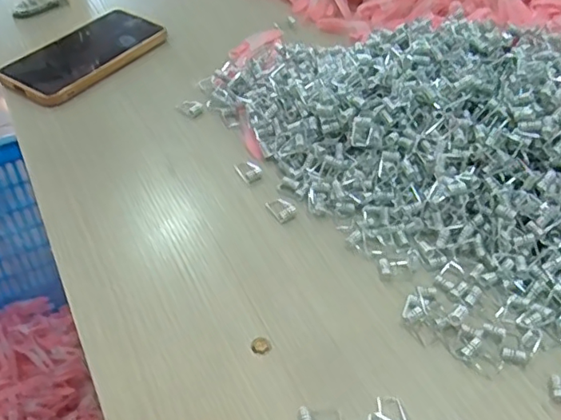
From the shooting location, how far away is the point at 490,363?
33.2 centimetres

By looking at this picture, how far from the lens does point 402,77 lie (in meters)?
0.444

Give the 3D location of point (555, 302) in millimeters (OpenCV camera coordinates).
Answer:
(178, 60, 359)

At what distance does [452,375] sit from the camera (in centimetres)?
32.8

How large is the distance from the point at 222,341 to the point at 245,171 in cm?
15.0

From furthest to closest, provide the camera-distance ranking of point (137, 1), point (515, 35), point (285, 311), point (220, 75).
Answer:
point (137, 1)
point (220, 75)
point (515, 35)
point (285, 311)

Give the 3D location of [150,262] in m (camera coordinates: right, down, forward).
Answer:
(-0.087, 0.035, 0.372)

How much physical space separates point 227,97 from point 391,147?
0.529ft

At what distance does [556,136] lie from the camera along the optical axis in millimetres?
394

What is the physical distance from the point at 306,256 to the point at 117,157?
0.178 m

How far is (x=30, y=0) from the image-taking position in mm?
587

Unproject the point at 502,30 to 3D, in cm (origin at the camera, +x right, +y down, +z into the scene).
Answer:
(18.4, -14.9, 46.0)

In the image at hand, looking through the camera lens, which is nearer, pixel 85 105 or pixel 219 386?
pixel 219 386

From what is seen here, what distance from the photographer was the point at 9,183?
3.280 feet

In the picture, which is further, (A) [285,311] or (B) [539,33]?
(B) [539,33]

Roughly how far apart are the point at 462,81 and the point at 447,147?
58 millimetres

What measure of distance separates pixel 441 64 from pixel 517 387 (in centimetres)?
25.0

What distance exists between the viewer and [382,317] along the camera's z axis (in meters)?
0.354

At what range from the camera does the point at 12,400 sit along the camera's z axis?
0.846m

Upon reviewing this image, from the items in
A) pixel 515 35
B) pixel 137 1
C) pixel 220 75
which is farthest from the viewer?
pixel 137 1

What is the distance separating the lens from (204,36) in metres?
0.573

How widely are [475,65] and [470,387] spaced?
24.5 centimetres

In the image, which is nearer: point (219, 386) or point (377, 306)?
point (219, 386)
